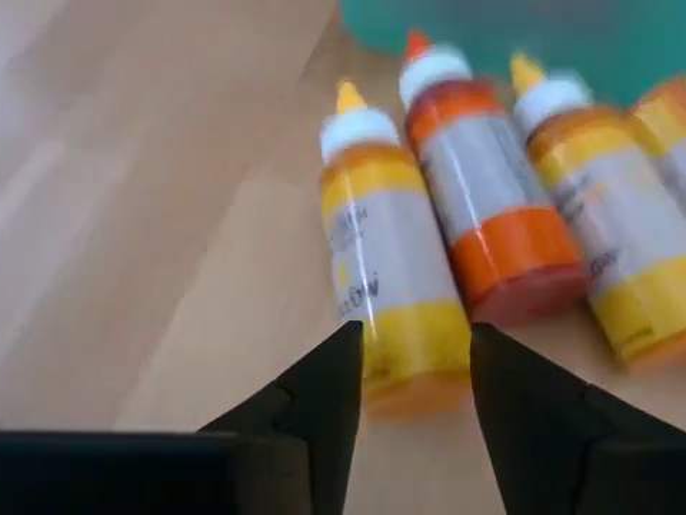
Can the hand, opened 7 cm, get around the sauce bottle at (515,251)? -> Yes.
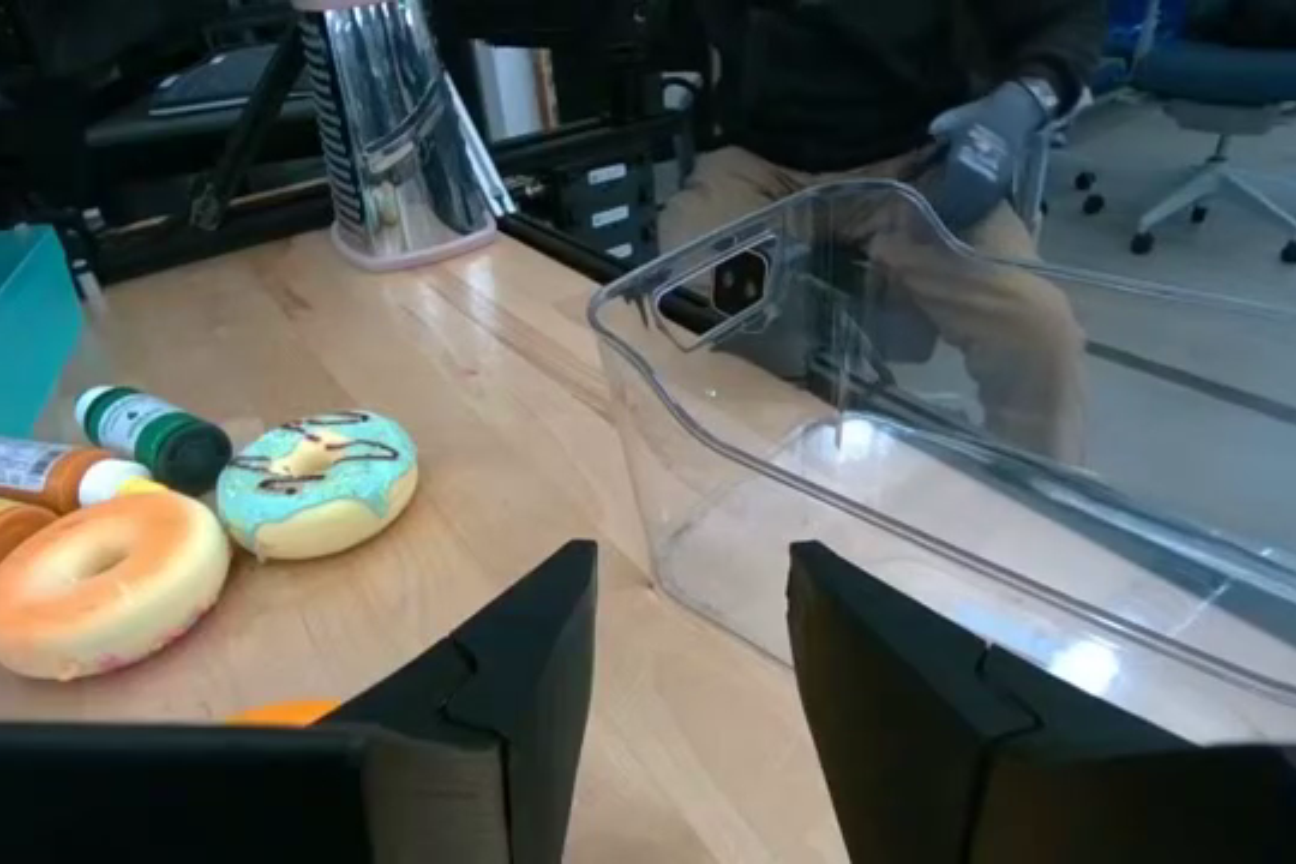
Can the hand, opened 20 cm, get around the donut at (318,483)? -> Yes.
